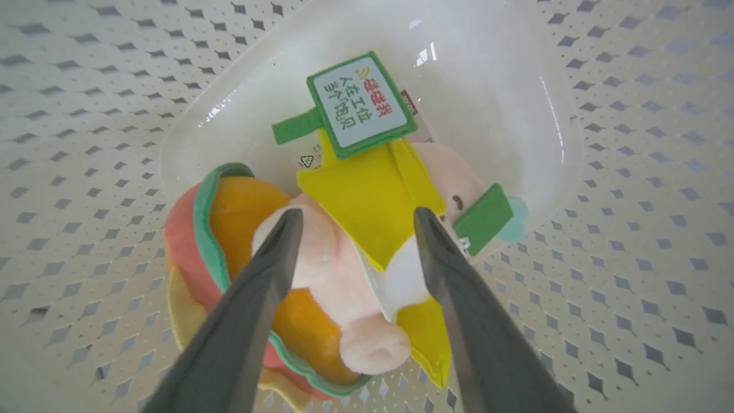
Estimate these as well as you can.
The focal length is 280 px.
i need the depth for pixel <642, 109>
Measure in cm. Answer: 12 centimetres
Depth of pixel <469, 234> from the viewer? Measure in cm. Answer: 12 centimetres
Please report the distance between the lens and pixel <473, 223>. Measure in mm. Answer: 121 millimetres
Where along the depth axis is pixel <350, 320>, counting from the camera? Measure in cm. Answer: 12 centimetres
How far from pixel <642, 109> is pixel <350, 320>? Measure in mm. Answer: 156 millimetres
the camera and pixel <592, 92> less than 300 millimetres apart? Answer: yes
